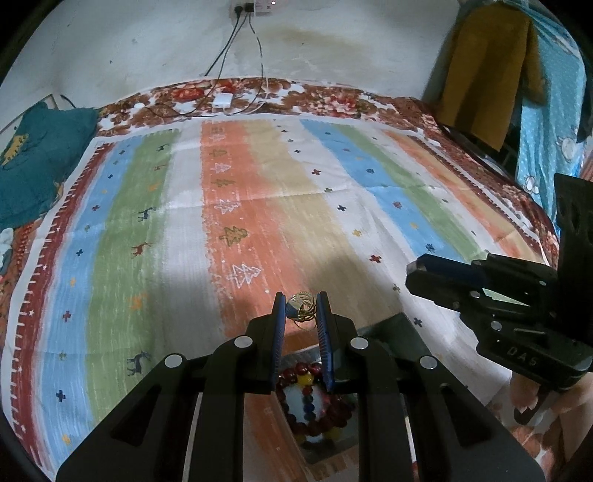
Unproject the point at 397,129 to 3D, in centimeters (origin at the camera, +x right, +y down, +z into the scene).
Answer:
(43.7, -52.3, 86.8)

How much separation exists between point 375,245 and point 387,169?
301 millimetres

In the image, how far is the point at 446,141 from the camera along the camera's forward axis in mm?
911

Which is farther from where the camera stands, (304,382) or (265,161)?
(265,161)

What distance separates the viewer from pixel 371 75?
922 mm

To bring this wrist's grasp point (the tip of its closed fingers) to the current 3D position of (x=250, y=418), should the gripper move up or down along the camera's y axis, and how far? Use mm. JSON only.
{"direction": "down", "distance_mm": 128}

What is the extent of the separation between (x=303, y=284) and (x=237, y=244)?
0.351 feet

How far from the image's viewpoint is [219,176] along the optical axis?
0.41 m

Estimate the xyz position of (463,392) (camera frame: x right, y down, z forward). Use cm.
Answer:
(5.0, 4.5, 4.5)

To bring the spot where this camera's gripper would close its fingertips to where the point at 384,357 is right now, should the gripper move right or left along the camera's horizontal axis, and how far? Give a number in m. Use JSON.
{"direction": "right", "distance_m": 0.028}

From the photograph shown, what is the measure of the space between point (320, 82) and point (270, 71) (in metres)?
0.25

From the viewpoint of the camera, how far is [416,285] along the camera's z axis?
0.446 ft

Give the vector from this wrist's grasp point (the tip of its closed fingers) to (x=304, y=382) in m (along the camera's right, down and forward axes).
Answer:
(0.004, 0.099, 0.062)

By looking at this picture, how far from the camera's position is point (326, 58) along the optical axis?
811 mm

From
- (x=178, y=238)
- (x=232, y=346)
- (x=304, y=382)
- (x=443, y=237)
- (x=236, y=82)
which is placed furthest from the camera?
(x=236, y=82)

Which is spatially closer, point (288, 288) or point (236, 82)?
point (288, 288)

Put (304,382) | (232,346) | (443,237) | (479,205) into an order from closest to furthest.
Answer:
1. (232,346)
2. (304,382)
3. (443,237)
4. (479,205)

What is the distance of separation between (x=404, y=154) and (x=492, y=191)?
16.73 inches

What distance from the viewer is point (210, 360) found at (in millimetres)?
65

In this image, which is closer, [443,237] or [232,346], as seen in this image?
[232,346]

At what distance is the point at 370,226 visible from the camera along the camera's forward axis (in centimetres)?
37.8

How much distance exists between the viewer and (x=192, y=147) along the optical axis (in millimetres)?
472

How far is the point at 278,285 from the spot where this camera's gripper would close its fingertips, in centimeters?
14.8

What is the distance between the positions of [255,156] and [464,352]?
0.54 metres

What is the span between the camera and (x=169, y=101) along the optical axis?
64.8cm

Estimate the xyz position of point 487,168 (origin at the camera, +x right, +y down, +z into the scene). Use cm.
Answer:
(92.5, -37.7, 79.4)

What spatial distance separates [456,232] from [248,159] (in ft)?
1.62
